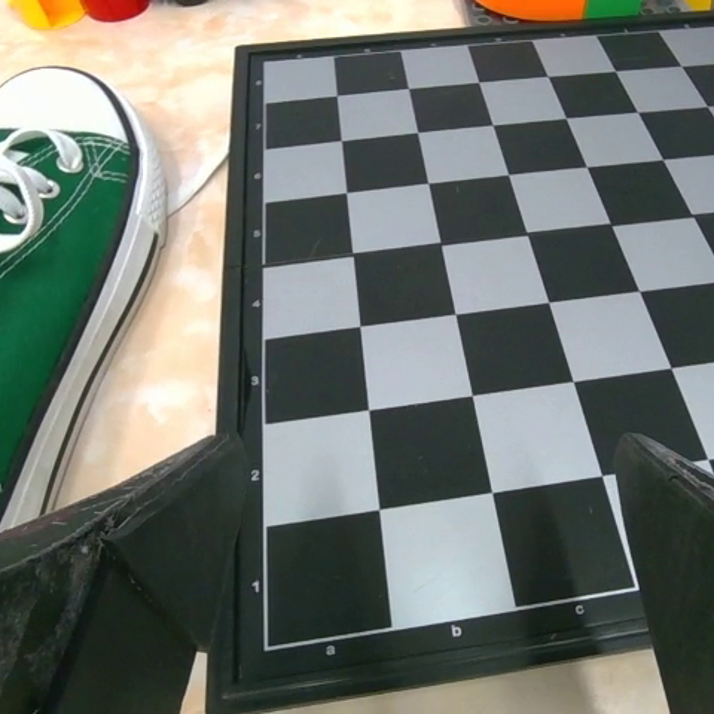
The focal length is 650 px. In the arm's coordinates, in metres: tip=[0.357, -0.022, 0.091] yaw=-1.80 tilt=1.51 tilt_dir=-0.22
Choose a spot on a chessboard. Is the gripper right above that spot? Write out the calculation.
Chessboard: pixel (598, 231)
Spot straight below the gripper: (435, 541)
Offset right in the image ≈ 0.067 m
Offset up in the image ≈ 0.130 m
Image right, in the arm's axes = (cos(yaw), sin(yaw)) = (cos(-1.80), sin(-1.80)) = (-0.227, -0.974)
Image up, in the arm's axes = (-sin(yaw), cos(yaw)) = (0.974, -0.227)
Move = offset right × image right + offset up × image up = 0.067 × (-0.227, -0.974) + 0.130 × (0.974, -0.227) = (0.111, -0.095) m
Goal = tip + move = (0.357, -0.022) + (0.111, -0.095) = (0.468, -0.117) m
Distance to move = √(0.111² + (-0.095)²) = 0.146 m
Lined up (within 0.02 m)? 0.146 ≥ 0.02, so no
